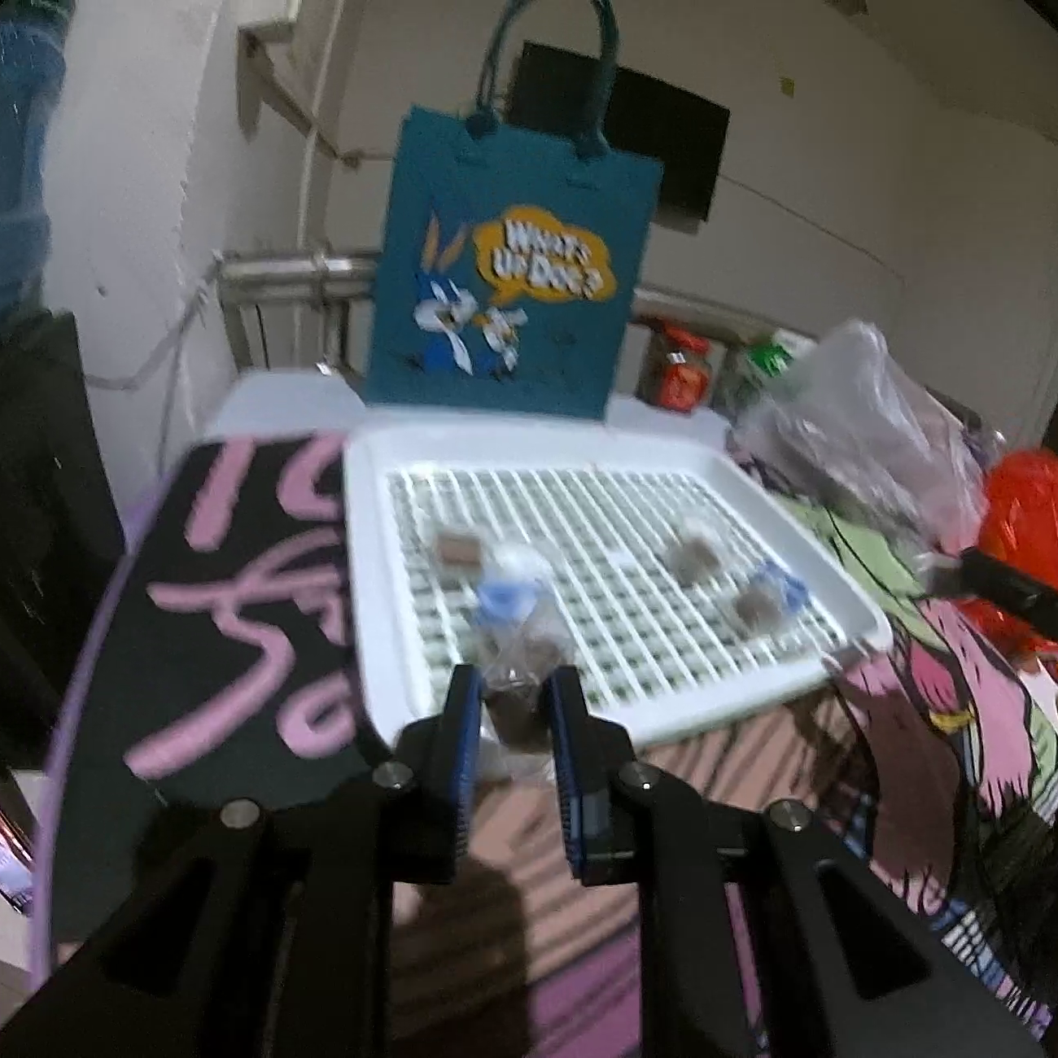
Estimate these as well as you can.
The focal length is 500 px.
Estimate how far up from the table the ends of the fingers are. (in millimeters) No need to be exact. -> About 80 millimetres
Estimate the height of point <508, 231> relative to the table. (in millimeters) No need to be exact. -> About 176 millimetres
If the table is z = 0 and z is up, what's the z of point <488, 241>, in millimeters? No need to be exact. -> About 163 millimetres
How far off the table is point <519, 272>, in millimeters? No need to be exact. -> About 137 millimetres
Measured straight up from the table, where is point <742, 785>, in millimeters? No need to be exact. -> About 0 millimetres
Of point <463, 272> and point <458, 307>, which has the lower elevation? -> Point <458, 307>
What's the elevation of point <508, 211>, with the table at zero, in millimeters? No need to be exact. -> About 197 millimetres
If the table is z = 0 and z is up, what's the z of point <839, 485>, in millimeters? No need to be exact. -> About 32 millimetres
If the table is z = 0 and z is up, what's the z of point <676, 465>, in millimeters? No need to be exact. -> About 16 millimetres
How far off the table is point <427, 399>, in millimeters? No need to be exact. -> About 0 millimetres
